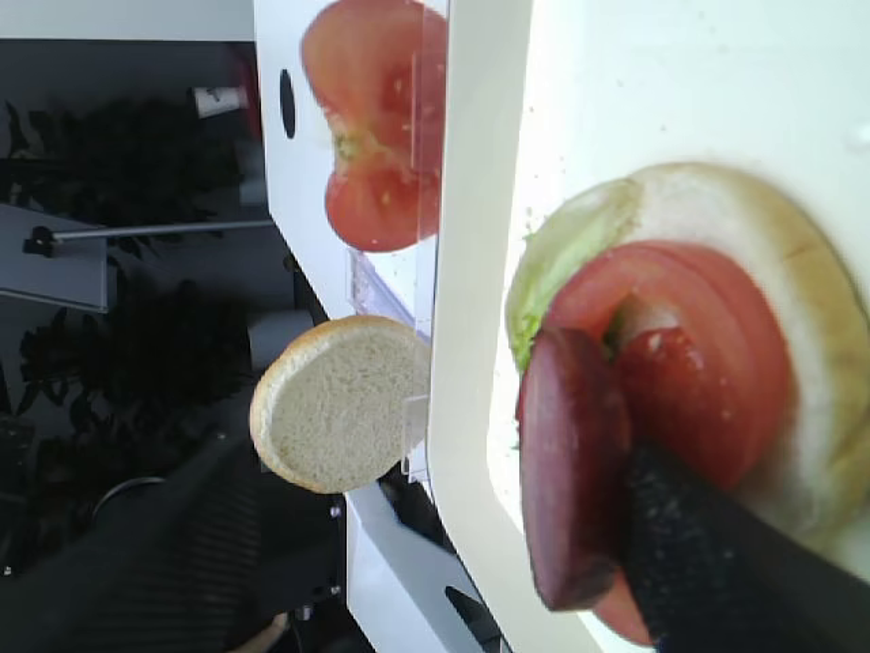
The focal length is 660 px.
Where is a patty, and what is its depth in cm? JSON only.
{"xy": [570, 475], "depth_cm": 11.8}
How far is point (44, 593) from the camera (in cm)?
7.1
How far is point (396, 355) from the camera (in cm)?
29.3
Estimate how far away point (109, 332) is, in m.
3.44
